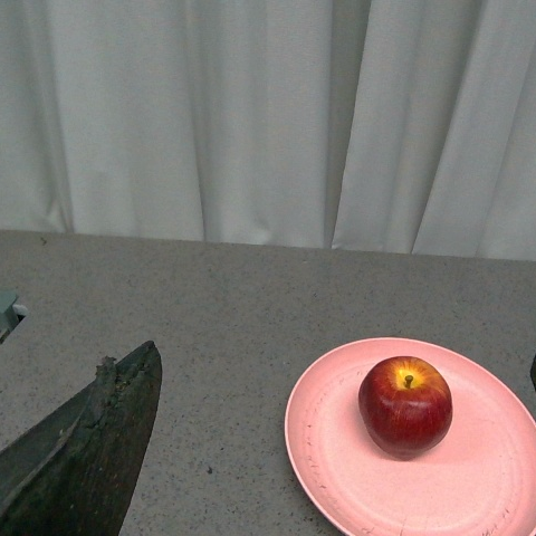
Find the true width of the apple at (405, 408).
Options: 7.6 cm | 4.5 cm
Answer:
7.6 cm
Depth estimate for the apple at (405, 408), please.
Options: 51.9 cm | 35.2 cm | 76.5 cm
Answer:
35.2 cm
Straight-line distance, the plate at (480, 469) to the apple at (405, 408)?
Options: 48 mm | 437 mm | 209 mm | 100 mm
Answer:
100 mm
